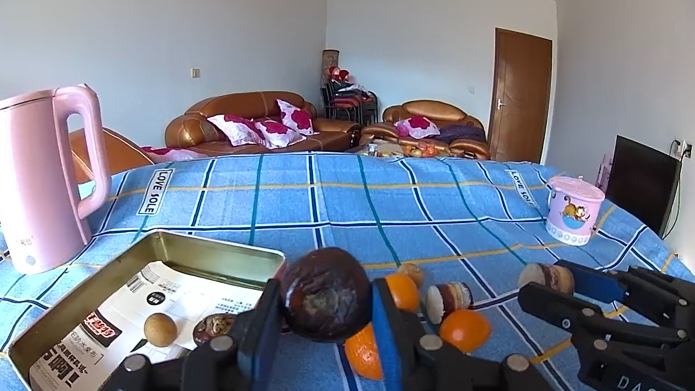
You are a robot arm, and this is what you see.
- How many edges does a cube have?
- Twelve edges
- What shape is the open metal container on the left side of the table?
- It is a shallow rectangle with rounded corners.
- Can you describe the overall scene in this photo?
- A robot gripper is holding a dark round object above a table in a living room. The table is covered with a checked cloth and has various items on it. Sofas with patterned cushions and a closed door can be seen in the background.
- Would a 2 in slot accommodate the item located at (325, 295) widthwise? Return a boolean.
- True
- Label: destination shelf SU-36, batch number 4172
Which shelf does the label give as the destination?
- The destination shelf is SU-36.
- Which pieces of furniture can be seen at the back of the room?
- There are two brown leather sofas, some stacked chairs and a low table.
